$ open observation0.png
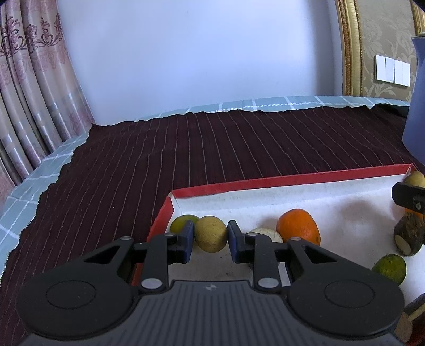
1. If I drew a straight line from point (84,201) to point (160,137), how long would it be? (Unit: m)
Approx. 0.206 meters
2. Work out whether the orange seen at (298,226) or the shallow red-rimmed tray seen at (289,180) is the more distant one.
The shallow red-rimmed tray
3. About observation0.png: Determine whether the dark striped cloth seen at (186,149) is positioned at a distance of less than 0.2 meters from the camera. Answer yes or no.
No
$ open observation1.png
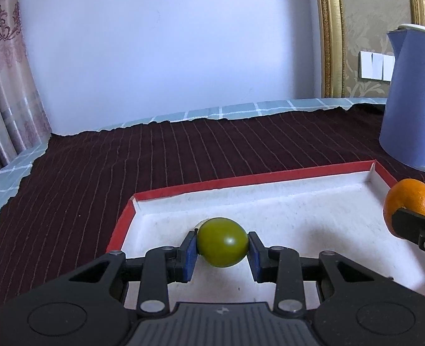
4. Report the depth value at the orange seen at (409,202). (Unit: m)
Approx. 0.109 meters
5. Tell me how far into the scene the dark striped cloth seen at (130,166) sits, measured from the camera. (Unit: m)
Approx. 0.395 meters
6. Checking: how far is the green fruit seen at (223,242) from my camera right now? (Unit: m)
Approx. 0.127 meters
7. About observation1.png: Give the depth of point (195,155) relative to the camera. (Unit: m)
Approx. 0.391 meters
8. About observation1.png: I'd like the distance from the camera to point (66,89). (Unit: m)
Approx. 0.846 meters
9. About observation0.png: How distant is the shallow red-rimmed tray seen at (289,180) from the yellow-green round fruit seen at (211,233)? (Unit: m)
Approx. 0.106 meters
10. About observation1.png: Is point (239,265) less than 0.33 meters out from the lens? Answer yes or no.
Yes
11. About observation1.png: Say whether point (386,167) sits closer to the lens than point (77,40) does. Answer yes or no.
Yes
